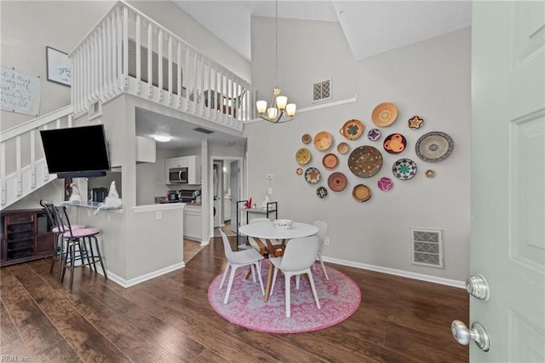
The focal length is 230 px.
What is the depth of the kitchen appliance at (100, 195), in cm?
413.3
